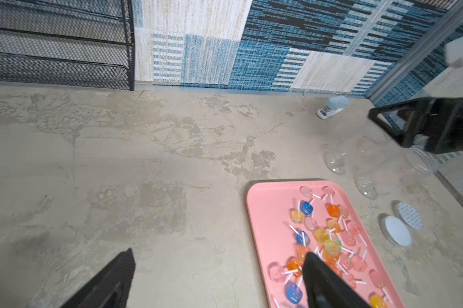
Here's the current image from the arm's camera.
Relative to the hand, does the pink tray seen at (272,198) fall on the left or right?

Right!

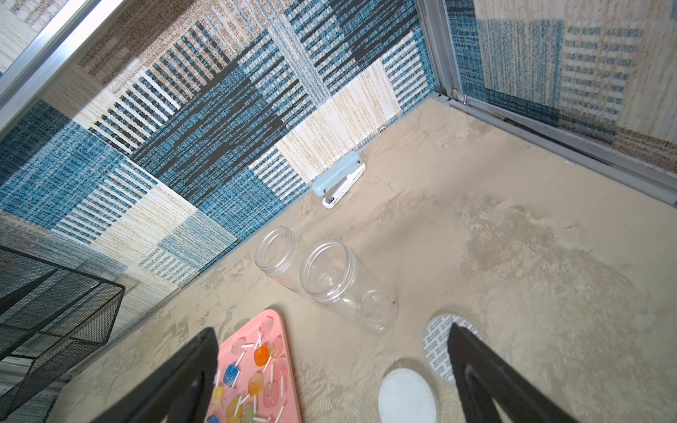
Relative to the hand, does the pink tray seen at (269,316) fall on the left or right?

Left!

